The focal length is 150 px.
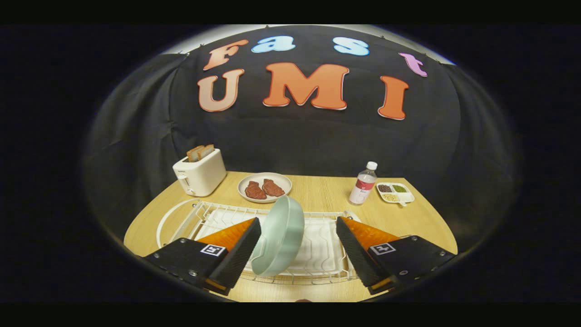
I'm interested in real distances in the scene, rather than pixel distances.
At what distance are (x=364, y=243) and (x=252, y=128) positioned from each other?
0.630 metres

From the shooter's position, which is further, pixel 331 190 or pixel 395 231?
pixel 331 190

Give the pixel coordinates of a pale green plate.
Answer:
[279, 236]

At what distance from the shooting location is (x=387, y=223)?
37.1 centimetres

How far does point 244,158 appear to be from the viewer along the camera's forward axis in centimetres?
68.4

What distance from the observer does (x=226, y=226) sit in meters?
0.351

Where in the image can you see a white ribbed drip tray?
(319, 247)

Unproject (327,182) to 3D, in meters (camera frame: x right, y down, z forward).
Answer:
(0.145, 0.062, 0.614)

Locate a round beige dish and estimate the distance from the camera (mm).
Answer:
[264,186], 541 mm

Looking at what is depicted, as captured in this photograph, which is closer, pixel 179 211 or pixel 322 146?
pixel 179 211

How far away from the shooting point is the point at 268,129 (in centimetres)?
60.5

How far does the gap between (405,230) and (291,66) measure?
31.16 inches

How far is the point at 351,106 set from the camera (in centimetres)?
52.3

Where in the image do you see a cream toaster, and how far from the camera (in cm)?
(200, 172), 42.7 cm

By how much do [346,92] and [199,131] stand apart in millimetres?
726

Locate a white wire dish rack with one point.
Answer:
[200, 215]

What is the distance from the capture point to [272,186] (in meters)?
0.543

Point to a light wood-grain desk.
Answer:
[318, 192]

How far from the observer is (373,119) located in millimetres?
537

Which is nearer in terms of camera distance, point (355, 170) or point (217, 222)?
point (217, 222)

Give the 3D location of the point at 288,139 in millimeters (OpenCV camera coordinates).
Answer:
(-24, -146, 621)

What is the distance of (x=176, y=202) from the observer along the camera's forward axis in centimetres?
41.0

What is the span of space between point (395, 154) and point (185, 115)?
1093 millimetres
